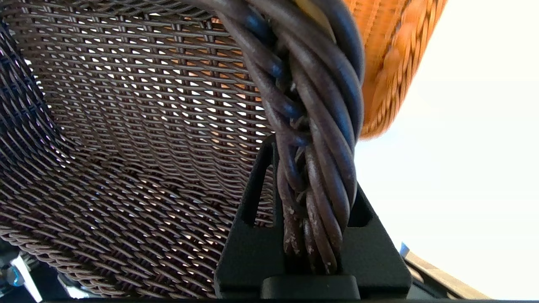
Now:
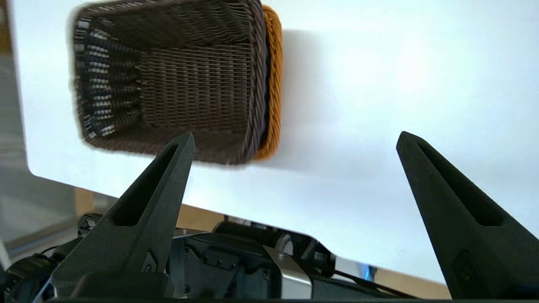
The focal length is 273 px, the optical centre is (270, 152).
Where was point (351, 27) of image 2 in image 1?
out of view
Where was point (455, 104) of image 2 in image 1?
out of view
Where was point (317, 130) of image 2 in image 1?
[439, 92]
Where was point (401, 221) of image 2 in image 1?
[513, 236]
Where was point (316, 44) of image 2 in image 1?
out of view
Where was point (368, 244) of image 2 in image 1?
[453, 243]
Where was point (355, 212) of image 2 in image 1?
[451, 206]
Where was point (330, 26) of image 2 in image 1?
out of view
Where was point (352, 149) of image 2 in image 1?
[485, 131]
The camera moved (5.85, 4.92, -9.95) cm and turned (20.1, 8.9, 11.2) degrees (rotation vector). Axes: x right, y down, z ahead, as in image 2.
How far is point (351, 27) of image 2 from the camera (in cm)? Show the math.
In image 1: out of view, so can't triangulate
Depth ≈ 39.6 cm
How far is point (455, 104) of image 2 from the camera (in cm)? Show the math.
In image 1: out of view, so can't triangulate
Depth ≈ 36.2 cm
